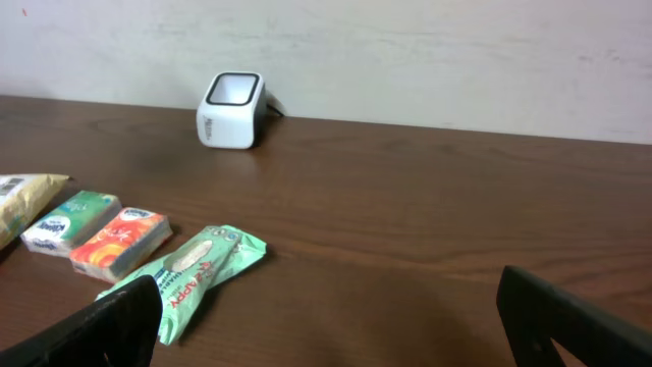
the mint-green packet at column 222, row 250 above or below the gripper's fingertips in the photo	above
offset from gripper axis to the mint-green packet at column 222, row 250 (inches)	4 left and 4 down
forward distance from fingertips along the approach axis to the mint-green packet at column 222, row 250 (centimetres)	17
